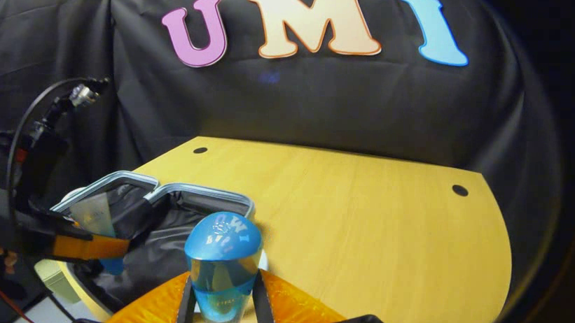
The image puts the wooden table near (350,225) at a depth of 430 mm.
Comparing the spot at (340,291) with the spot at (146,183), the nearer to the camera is the spot at (340,291).
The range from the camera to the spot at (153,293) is 86 mm.
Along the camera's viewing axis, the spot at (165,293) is 89 mm out.
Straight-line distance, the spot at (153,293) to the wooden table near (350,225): 403 mm.
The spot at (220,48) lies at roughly 647 mm from the camera.
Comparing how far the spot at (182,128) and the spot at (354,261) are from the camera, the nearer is the spot at (354,261).
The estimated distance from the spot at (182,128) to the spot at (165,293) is 897 mm.
